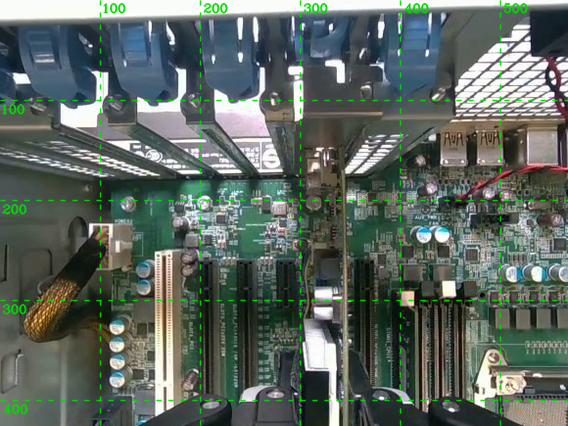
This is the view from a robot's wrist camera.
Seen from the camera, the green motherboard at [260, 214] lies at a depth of 8.2 in.
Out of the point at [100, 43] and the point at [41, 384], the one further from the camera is the point at [41, 384].
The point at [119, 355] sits 7.9 in from the camera.
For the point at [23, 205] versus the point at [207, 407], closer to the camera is the point at [207, 407].
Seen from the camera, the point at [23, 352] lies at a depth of 6.1 in.
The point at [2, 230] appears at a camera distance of 5.7 in.
